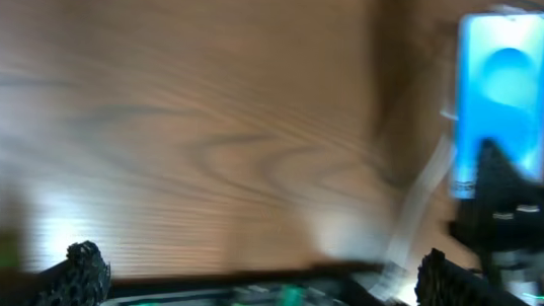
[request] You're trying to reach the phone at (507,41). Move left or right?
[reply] I'd say right.
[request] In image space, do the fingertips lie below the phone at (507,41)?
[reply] Yes.
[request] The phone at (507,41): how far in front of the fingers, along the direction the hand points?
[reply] It's 21 centimeters.
